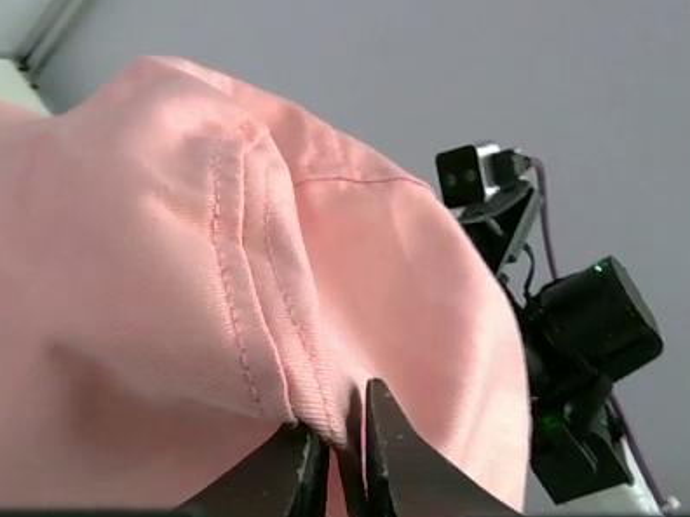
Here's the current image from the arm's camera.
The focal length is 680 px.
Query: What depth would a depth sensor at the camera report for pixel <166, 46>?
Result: Approximately 913mm.
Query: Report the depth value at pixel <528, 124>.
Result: 774mm or so.
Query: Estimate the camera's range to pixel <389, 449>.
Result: Depth: 102mm.
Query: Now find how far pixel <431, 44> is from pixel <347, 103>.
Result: Looks like 121mm.
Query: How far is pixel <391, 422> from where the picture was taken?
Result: It's 116mm away.
